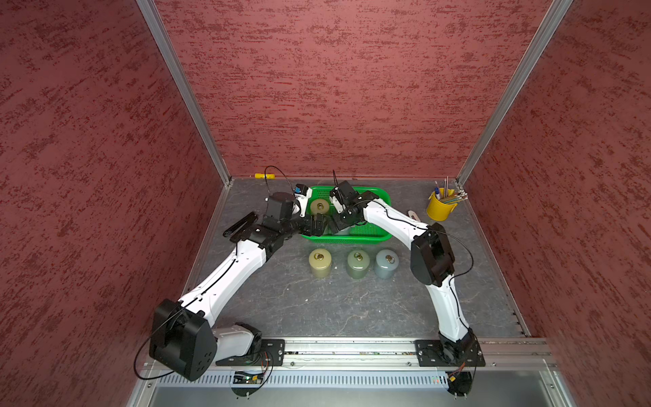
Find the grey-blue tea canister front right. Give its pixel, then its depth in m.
(387, 262), 0.855 m
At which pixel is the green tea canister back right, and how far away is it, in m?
(358, 260), 0.860 m
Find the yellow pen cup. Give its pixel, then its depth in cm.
(438, 211), 103.8 cm
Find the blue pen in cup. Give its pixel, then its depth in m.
(437, 191), 1.029 m
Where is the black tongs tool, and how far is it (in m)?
(240, 226), 1.026 m
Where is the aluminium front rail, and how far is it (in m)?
(351, 355), 0.768 m
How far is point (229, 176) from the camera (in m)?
1.264
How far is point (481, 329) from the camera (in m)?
0.812
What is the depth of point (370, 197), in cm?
71.4
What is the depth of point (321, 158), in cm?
117.1
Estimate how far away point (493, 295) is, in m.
0.875
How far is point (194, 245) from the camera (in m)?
1.001
